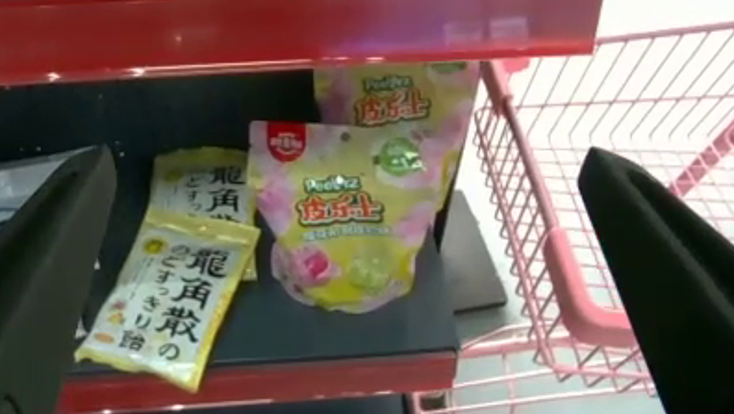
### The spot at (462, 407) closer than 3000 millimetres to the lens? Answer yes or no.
Yes

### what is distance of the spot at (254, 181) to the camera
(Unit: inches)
22.0 inches or so.

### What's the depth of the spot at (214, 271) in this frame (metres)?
Approximately 0.635 metres.

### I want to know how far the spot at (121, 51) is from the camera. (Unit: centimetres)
The spot at (121, 51) sits about 27.8 centimetres away.

